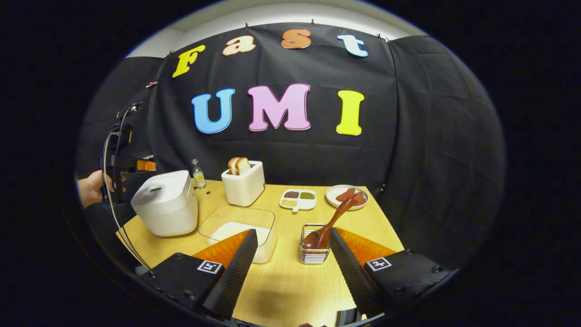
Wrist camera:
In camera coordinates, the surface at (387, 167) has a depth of 0.854 m.
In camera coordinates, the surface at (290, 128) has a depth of 0.779 m.
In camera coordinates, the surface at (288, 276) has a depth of 0.263 m.
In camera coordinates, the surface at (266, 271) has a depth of 0.276 m.
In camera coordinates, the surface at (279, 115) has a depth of 0.755 m.
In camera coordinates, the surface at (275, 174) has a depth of 0.871 m.
